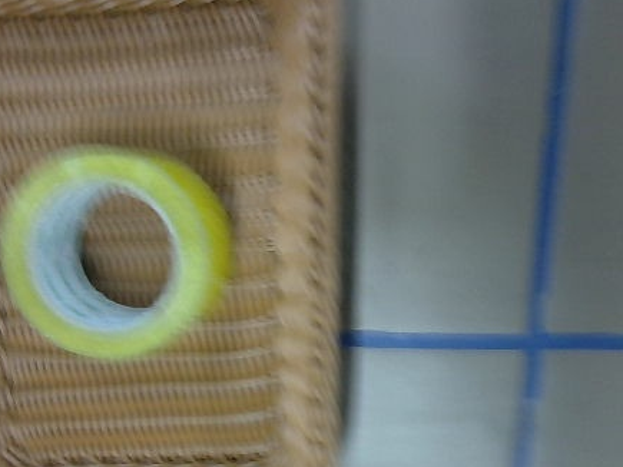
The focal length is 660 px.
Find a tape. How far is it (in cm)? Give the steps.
Position in the image: (43, 222)
Edge pixels: (0, 253), (228, 253)
Size in the image = 228 − 0 = 228 px
Real size ≈ 11.6 cm
Distance from the camera = focal length × real size / size in the image = 660 × 11.6 / 228 = 33.6 cm
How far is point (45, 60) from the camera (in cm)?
36.4
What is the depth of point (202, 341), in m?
0.390
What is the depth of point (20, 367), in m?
0.398
